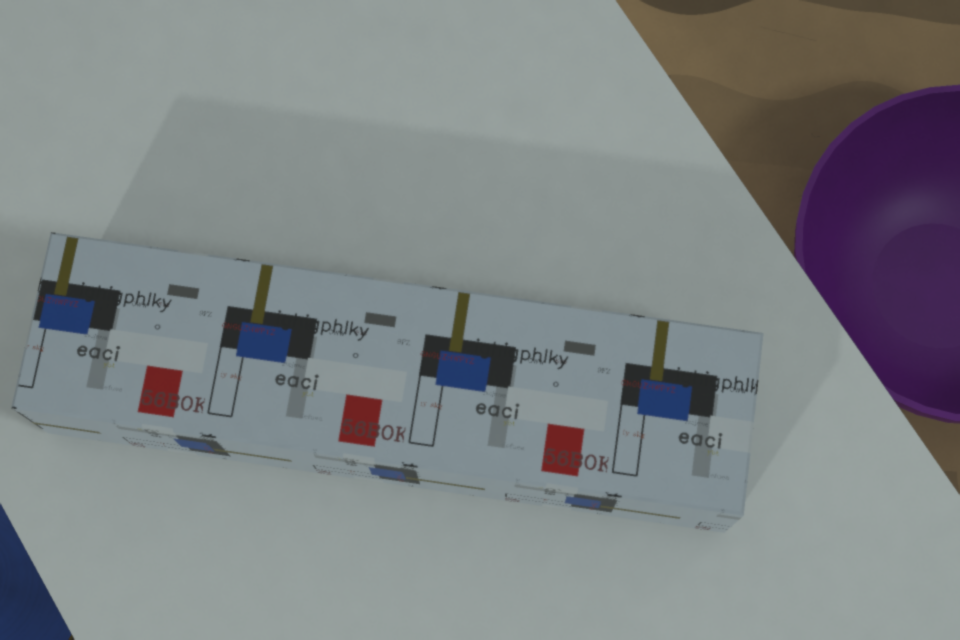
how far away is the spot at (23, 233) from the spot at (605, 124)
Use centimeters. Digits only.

17.0

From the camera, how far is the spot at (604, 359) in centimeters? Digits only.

41.4

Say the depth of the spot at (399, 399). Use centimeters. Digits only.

41.2

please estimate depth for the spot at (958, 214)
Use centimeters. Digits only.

76.6

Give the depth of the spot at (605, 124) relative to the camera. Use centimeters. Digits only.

47.0

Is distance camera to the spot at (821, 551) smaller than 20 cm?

No.

